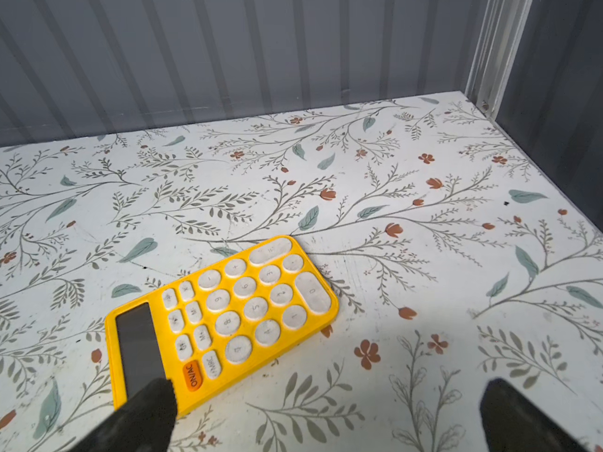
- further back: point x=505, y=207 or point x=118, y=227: point x=118, y=227
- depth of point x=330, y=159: 34.5 cm
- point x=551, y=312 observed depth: 20.1 cm
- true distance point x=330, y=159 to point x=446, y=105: 18.7 cm
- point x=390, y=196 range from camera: 29.5 cm
